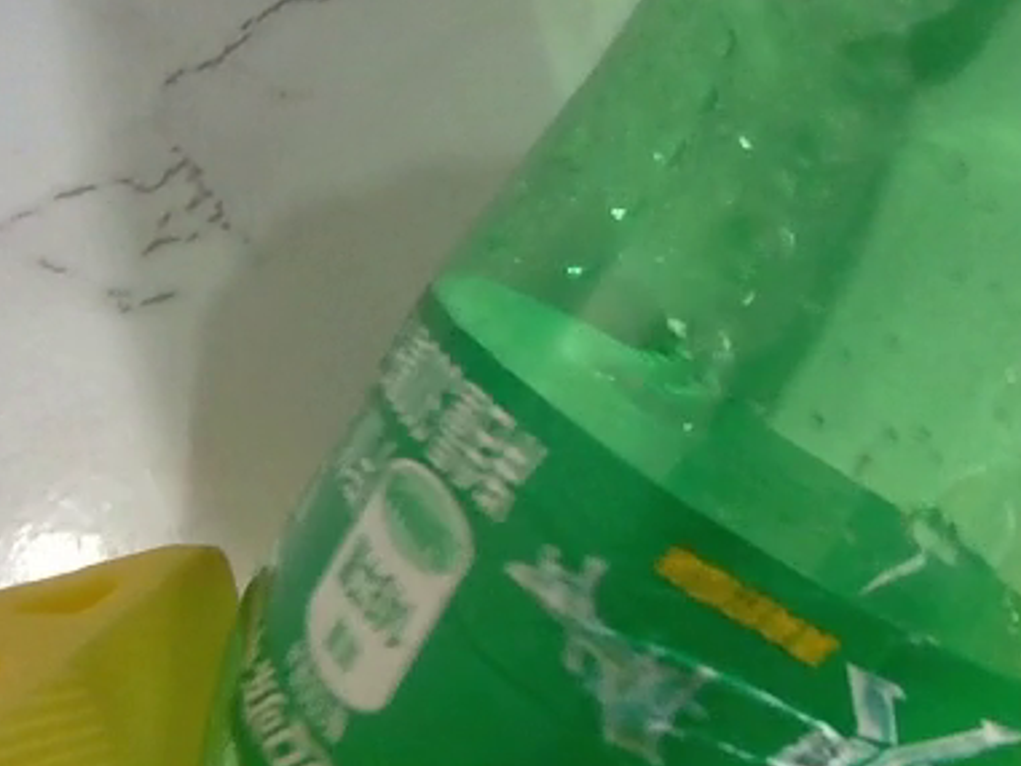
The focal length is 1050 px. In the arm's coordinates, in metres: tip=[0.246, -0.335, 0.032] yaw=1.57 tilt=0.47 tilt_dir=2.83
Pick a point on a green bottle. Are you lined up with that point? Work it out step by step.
Green bottle: pixel (714, 587)
Where the gripper would land: (671, 608)
Error right in the picture ≈ -0.002 m
Error up in the picture ≈ 0.014 m
Picture right, in the arm's axes = (cos(yaw), sin(yaw)) = (cos(1.57), sin(1.57)) = (0.001, 1.000)
Picture up, in the arm's axes = (-sin(yaw), cos(yaw)) = (-1.000, 0.001)
Move = error right * picture right + error up * picture up = -0.002 * (0.001, 1.000) + 0.014 * (-1.000, 0.001) = (-0.014, -0.002) m
New position = tip + move = (0.246, -0.335) + (-0.014, -0.002) = (0.232, -0.337) m
Distance to move = sqrt((-0.014)^2 + (-0.002)^2) = 0.014 m
Lined up (within 0.02 m)? 0.014 < 0.02, so yes
